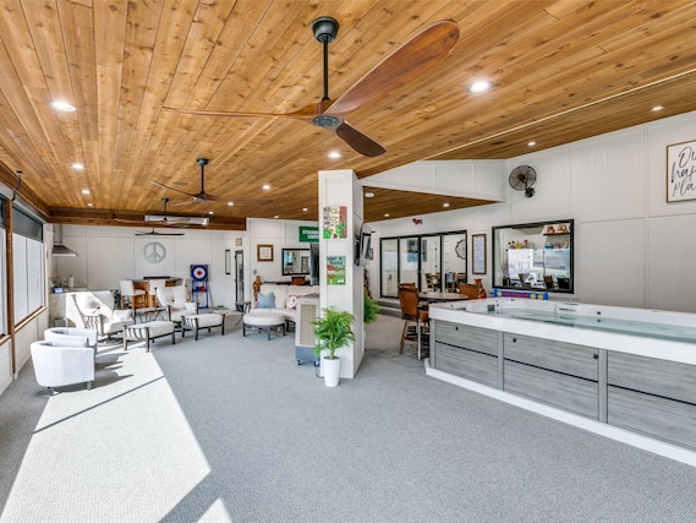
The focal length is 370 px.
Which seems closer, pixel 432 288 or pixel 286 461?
pixel 286 461

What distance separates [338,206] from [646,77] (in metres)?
3.14

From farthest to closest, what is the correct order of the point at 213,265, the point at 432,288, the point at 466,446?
the point at 213,265 > the point at 432,288 > the point at 466,446

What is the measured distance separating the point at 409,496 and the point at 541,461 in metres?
1.14

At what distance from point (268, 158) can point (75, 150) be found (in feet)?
6.74

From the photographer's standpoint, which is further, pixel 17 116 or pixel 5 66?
pixel 17 116

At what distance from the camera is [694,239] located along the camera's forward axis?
4.74 meters

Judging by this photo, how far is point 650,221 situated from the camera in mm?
5127

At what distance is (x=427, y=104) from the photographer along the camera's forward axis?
2.95 metres

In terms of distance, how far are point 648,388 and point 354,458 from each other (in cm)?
242

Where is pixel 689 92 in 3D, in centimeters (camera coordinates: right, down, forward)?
(351, -174, 395)

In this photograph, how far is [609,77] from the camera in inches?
103

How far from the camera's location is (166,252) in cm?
1084

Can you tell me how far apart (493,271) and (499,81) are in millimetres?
5349

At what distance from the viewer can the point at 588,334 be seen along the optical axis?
3395 mm

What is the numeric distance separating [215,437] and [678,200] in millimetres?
6034

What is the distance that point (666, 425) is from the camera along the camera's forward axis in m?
2.96

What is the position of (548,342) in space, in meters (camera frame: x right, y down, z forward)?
(1.95, 0.79, 3.68)

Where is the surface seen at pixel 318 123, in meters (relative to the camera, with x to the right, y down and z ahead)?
(-0.18, -0.82, 2.18)

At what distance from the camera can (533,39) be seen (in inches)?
83.0

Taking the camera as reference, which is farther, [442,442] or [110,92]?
[442,442]

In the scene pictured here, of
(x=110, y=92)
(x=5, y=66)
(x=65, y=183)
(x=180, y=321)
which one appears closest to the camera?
(x=5, y=66)

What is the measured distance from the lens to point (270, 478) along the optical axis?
2.58 m
